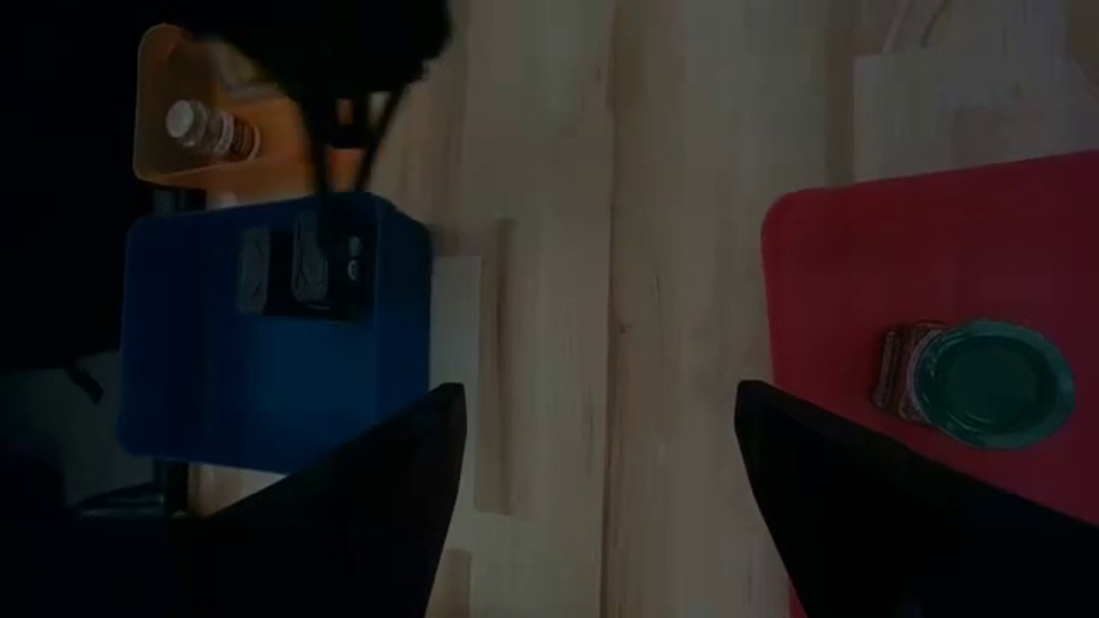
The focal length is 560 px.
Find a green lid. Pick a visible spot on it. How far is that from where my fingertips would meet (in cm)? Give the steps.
Where the fingertips would meet: pixel (605, 411), depth: about 11.0 cm
Green lid: pixel (993, 376), depth: about 19.4 cm
Forward = object depth - fingertip depth = 19.4 - 11.0 = 8.4 cm
Right of the fingertips: about 14.5 cm
Down from the fingertips: about 0.3 cm
Total distance = sqrt(forward^2 + right^2 + down^2) = sqrt(8.4^2 + 14.5^2 + 0.3^2) = 16.8 cm
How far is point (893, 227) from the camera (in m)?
0.299
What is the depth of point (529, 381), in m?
0.375
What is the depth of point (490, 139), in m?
0.398
